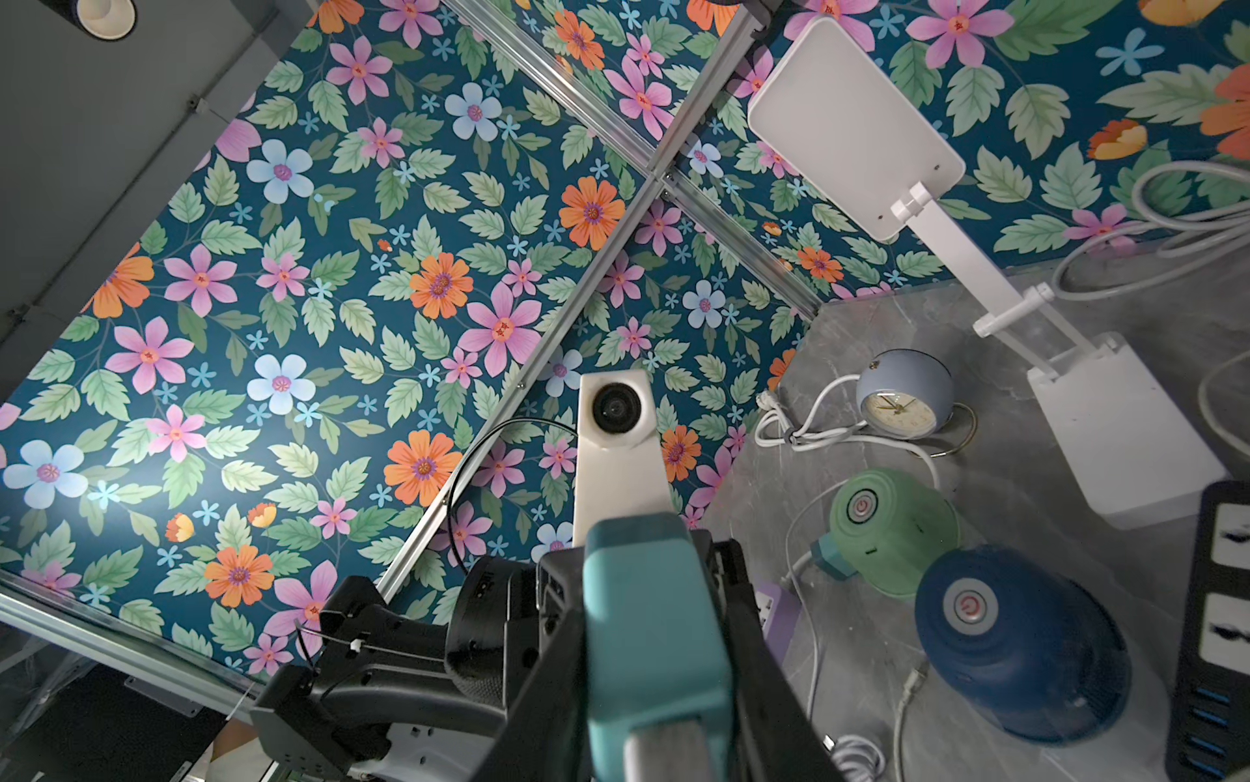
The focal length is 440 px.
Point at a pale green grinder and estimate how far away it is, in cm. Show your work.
Position in the image: (892, 519)
Edge pixels: (867, 582), (916, 480)
Apparent size = √((916 − 867)² + (582 − 480)²) = 113 px
Actual size ≈ 8.0 cm
Distance from the camera = focal length × actual size ÷ apparent size = 440 × 8.0 ÷ 113 = 31.2 cm
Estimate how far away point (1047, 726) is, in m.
0.220
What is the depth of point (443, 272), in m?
0.736
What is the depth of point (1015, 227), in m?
0.493
